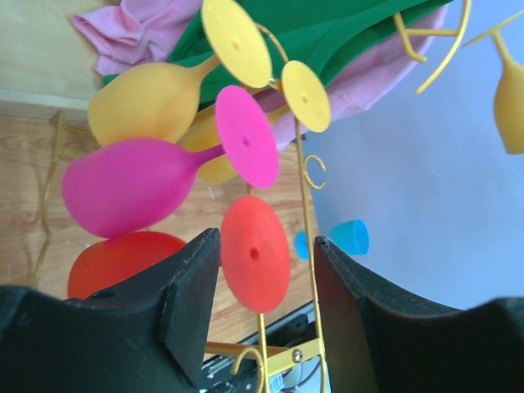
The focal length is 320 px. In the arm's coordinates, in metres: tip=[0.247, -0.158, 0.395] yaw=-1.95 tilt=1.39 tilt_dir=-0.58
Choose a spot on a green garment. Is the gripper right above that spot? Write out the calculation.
Green garment: at (322, 34)
Spot straight below the gripper: (122, 274)
Gap right in the picture ≈ 0.135 m
Gap up in the picture ≈ 0.301 m
Picture right, in the arm's axes = (cos(yaw), sin(yaw)) = (cos(-1.95), sin(-1.95)) = (-0.370, -0.929)
Picture up, in the arm's axes = (-sin(yaw), cos(yaw)) = (0.929, -0.370)
Move = gap right · picture right + gap up · picture up = 0.135 · (-0.370, -0.929) + 0.301 · (0.929, -0.370) = (0.230, -0.237) m
New position = tip + move = (0.247, -0.158) + (0.230, -0.237) = (0.477, -0.395) m
Distance to move = √(0.230² + (-0.237)²) = 0.330 m
Lined up (within 0.02 m)? 0.330 ≥ 0.02, so no
